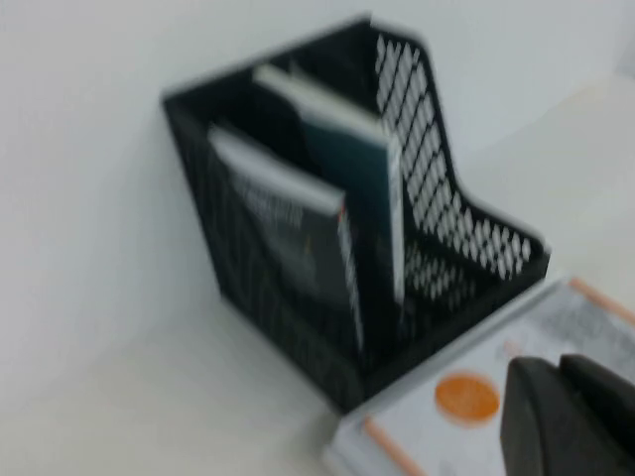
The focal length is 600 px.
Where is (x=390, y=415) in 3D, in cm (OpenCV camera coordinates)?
(6.4, 14.2, 50.2)

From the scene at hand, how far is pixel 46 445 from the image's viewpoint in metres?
0.586

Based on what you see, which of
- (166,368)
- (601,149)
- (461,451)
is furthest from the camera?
(601,149)

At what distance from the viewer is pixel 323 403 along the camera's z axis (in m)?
0.595

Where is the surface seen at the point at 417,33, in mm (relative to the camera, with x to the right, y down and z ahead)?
(121, -249, 704)

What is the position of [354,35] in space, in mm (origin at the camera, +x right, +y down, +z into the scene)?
(43, -225, 640)

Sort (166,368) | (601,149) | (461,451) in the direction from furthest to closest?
1. (601,149)
2. (166,368)
3. (461,451)

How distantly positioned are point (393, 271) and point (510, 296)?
128mm

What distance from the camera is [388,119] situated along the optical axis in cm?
68.7

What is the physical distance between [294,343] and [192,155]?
0.675ft

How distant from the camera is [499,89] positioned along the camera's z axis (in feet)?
2.811

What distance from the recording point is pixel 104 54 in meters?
0.511

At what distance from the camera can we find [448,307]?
67.0 cm

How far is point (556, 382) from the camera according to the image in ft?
0.316

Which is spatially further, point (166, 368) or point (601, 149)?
point (601, 149)

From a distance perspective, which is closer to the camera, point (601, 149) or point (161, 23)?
point (161, 23)

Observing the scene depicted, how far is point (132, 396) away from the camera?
0.623m

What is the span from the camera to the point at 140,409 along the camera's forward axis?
0.609 meters

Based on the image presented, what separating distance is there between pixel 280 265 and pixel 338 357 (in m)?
0.096

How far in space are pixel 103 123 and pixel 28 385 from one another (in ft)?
0.939

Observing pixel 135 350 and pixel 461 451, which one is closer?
pixel 461 451

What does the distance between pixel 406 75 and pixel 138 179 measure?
299mm

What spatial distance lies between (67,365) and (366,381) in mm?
335
